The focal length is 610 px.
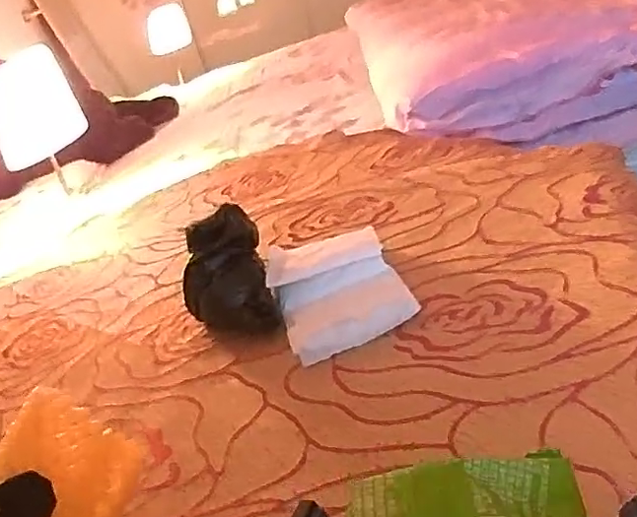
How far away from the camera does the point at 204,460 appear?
238 mm

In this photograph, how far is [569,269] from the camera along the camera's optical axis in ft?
0.88

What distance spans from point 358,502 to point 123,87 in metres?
4.04

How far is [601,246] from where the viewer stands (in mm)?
275

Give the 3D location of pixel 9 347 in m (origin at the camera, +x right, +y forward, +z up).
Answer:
(-0.232, 0.404, -0.053)

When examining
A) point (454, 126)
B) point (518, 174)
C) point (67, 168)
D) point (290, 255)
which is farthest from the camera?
point (67, 168)

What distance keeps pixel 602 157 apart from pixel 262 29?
365.7 cm

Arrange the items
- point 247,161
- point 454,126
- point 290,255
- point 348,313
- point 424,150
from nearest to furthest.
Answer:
1. point 348,313
2. point 290,255
3. point 424,150
4. point 247,161
5. point 454,126

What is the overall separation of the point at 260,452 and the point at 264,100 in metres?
1.38

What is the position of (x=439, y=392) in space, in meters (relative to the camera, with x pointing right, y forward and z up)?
(0.046, 0.226, -0.051)

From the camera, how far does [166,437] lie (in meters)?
0.26

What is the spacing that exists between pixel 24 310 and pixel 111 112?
140.1 cm

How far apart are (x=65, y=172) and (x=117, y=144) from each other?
228 mm

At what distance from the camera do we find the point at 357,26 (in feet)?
5.97

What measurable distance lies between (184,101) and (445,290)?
1929mm

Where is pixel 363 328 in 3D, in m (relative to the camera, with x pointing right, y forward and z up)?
(0.020, 0.269, -0.031)

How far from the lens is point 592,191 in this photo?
322 millimetres

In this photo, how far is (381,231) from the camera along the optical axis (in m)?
0.36

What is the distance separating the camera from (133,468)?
0.636 feet

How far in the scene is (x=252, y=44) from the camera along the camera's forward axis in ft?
12.26

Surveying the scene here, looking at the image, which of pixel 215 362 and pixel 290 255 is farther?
pixel 290 255

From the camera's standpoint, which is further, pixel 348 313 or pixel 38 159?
pixel 38 159

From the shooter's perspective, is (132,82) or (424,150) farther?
(132,82)
